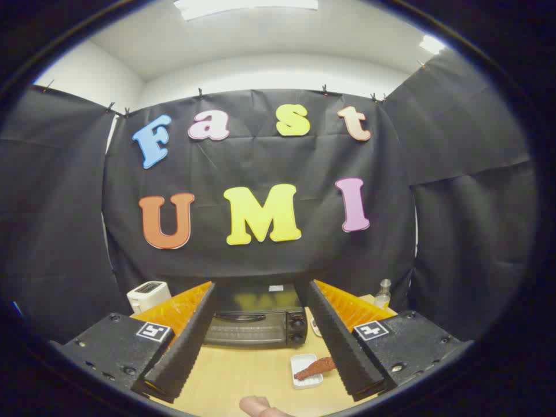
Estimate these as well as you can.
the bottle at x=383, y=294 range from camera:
523 mm
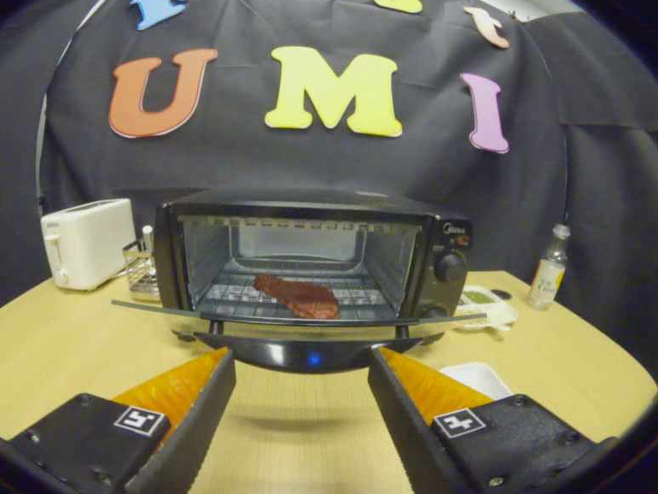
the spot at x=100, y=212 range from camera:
377 mm
